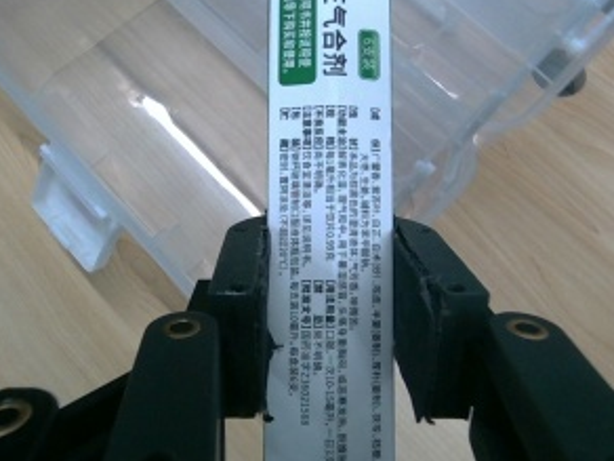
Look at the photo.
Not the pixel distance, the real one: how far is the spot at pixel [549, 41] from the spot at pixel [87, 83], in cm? 41.6 cm
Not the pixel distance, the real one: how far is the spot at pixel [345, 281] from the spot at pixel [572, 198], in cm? 35.7 cm
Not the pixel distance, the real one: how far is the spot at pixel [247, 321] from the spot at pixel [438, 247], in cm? 4.1 cm
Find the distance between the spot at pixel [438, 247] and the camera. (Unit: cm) 9.1 cm
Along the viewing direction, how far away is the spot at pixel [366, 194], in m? 0.100 m
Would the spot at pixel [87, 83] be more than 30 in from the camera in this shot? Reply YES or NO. NO
